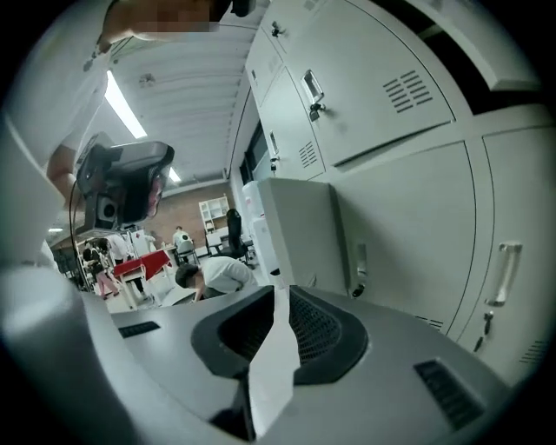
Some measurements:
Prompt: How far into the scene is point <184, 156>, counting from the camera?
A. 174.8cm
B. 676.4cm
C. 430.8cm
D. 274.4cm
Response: D.

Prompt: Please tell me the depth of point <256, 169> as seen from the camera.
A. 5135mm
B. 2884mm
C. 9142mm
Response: B.

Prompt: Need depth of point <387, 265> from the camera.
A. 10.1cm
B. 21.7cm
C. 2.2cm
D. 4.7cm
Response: B.

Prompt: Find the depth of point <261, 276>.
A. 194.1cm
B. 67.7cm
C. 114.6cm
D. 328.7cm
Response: A.

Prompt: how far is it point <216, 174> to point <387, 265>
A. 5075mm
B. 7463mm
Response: A.

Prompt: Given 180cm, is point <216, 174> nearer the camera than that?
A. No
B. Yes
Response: A.

